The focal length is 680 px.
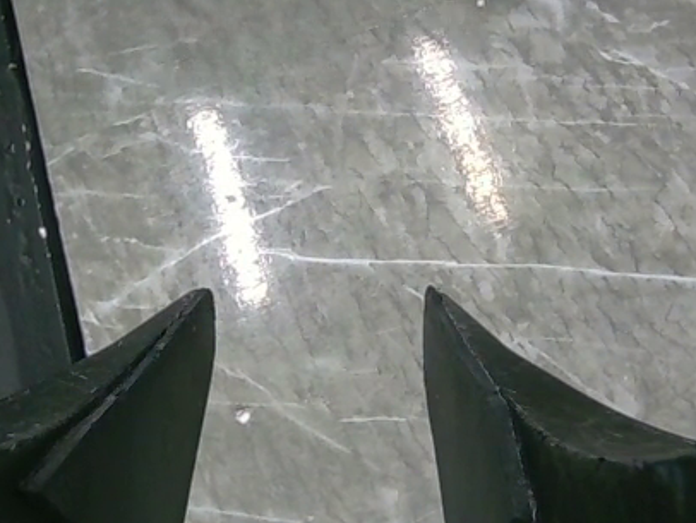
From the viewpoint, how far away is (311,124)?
1.159 ft

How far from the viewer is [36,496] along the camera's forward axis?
0.07 meters

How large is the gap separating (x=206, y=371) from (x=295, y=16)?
273mm

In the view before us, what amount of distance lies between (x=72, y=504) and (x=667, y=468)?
0.06 metres

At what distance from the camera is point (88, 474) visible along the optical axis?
0.259ft

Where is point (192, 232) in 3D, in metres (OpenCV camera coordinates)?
(-0.082, -0.016, 0.354)

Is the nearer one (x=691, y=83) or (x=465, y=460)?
(x=465, y=460)

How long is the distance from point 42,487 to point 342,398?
0.884 feet

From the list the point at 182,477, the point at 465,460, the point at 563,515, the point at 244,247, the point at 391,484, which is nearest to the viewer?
the point at 563,515

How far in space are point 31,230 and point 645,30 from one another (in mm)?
341

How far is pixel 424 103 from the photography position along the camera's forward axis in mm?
346

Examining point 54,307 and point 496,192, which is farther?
point 54,307

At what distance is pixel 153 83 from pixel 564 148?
0.22 metres

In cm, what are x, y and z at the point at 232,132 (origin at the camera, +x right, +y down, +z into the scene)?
(-6.2, -6.9, 35.9)

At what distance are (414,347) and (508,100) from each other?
133mm

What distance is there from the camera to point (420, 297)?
33.2 centimetres

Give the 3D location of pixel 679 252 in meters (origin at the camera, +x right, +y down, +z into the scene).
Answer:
(0.156, -0.004, 0.318)

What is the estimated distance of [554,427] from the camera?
0.08 m

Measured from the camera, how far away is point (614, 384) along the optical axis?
314mm

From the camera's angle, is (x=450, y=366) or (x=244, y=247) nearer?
(x=450, y=366)

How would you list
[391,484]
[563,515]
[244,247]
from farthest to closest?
[244,247] → [391,484] → [563,515]

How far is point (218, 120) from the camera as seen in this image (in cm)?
36.1

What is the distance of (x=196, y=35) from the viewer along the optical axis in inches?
14.60
